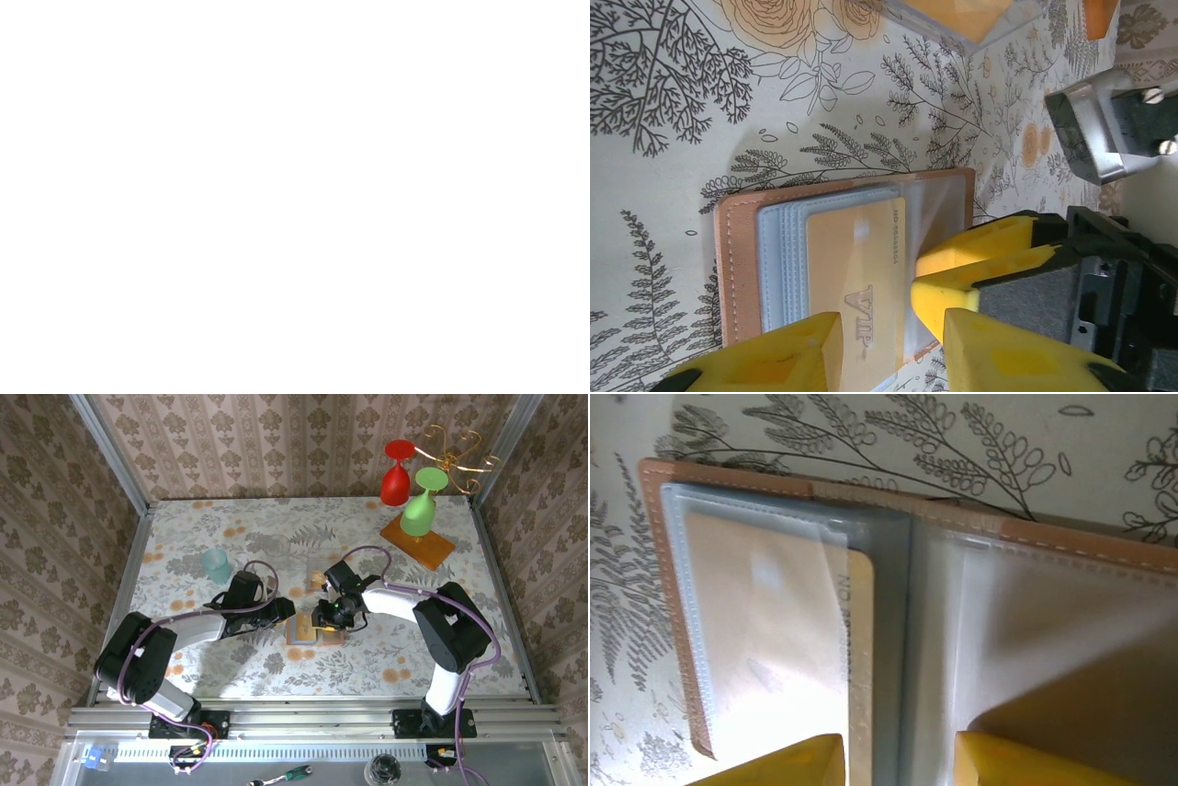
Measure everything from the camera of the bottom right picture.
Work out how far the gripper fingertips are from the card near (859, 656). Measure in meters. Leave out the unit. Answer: 0.023
